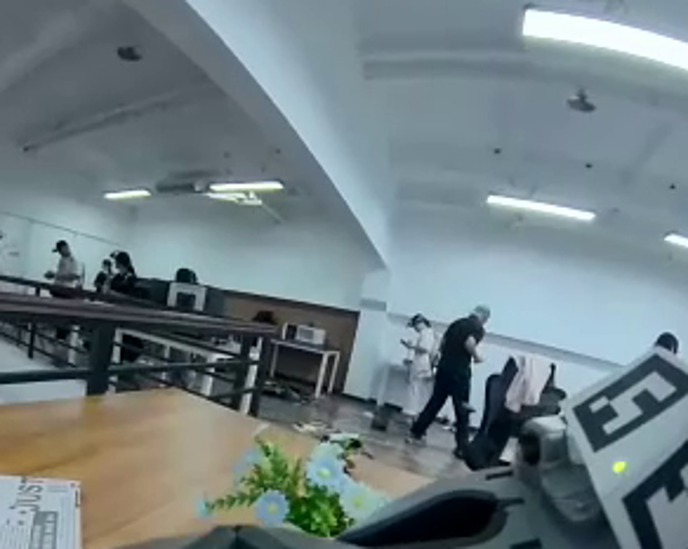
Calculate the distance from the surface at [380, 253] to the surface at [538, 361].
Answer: The distance is about 275 centimetres.
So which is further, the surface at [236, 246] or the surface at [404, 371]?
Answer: The surface at [236, 246] is the more distant one.
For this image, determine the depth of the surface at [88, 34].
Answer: Estimated at 255 centimetres.
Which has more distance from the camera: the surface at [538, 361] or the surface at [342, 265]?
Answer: The surface at [342, 265] is further away.
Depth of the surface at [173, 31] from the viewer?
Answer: Roughly 122 centimetres.
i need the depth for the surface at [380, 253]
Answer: The surface at [380, 253] sits about 460 centimetres away.
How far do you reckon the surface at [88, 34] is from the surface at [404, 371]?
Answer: I get 529 centimetres.
